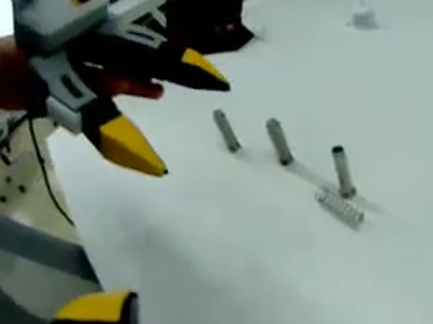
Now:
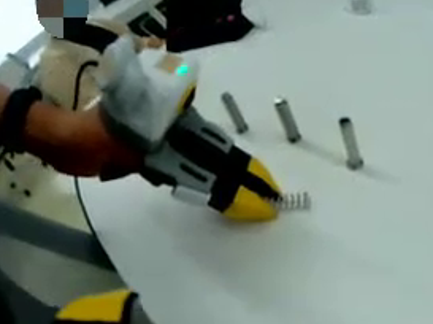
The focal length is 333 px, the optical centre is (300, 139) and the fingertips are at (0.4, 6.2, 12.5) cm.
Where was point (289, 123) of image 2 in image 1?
[281, 145]
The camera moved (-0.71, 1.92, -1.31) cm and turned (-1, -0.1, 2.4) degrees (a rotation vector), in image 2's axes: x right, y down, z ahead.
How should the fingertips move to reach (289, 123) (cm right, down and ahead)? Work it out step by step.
Match in image 1: (281, 145)
Lens distortion: small
Without the rotation = (281, 145) rotated by (1, 0.1, -2.4) degrees = (282, 140)
Parallax in y = 140 - 123 = 17 px
Pixels from centre = 140 - 139 = 1 px
Depth = (focal length · move down - pixels from centre · move ahead) / parallax = (333 · 1.92 - 1 · (-1.31)) / 17 = (639.36 - (-1.31)) / 17 = 640.67 / 17 = 37.7 cm
Right of the camera = (x - centre x) · depth / focal length = (289 - 300) · 37.7 / 333 = -1.2 cm
Down from the camera = (y - centre y) · depth / focal length = (123 - 139) · 37.7 / 333 = -1.8 cm
Offset = (right, down, depth) - fingertips = (-1.2, -1.8, 37.7) - (0.4, 6.2, 12.5) = (-1.6, -8.0, 25.2) cm
Would the fingertips close on that exact spot? no
